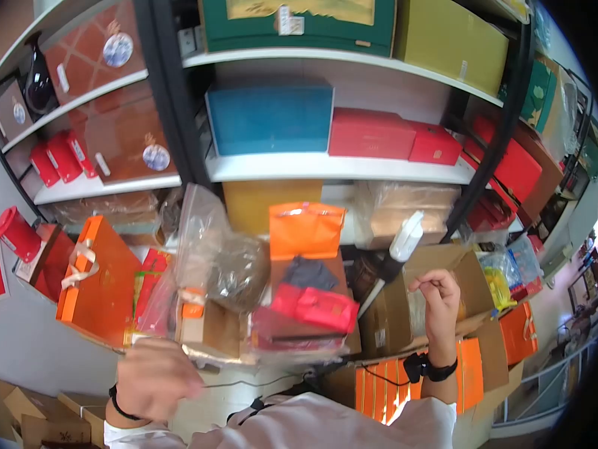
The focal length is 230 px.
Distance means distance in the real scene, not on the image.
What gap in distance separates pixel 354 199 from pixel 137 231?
3.095ft

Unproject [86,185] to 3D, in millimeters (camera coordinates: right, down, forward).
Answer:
(-837, -157, 610)

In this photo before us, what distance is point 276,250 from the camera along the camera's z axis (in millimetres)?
631

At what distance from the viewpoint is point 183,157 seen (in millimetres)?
508

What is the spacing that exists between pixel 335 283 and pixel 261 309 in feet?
0.763

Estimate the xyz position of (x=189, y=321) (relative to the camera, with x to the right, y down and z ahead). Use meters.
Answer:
(-0.295, 0.274, 0.542)

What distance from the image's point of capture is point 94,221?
53.9 cm

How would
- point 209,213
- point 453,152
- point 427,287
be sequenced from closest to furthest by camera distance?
1. point 427,287
2. point 209,213
3. point 453,152

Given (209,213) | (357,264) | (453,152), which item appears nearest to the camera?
(209,213)

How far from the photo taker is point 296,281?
58.9 centimetres

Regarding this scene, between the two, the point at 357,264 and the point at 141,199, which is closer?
the point at 141,199

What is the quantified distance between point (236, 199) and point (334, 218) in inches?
14.37

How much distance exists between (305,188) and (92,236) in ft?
2.380

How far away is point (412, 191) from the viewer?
2.390 ft

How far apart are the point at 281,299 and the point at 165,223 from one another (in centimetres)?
55.4

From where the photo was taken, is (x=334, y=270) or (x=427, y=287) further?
(x=334, y=270)

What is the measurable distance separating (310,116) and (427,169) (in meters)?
0.442

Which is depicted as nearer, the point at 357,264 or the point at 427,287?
the point at 427,287

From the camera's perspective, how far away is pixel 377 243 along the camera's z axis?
84.0 centimetres

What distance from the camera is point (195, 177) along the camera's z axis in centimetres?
56.1

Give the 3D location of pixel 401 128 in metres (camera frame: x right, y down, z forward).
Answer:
(0.339, -0.300, 0.641)

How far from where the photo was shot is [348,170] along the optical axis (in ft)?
2.238

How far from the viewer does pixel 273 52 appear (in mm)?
383
